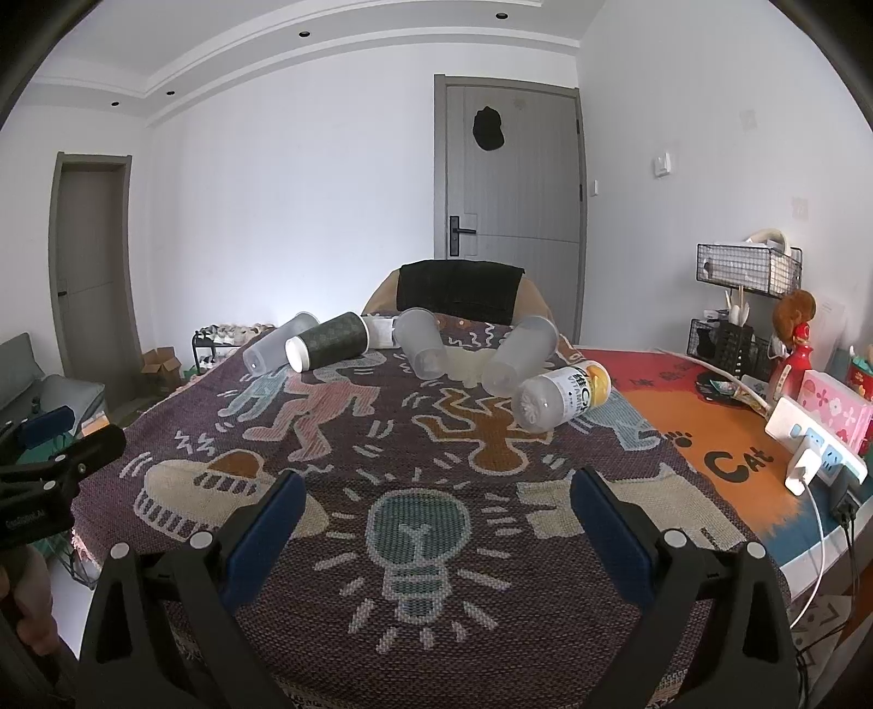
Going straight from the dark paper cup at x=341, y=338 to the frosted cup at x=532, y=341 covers 319mm.
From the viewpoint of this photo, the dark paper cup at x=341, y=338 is 564mm away.
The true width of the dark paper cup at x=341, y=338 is 72mm.
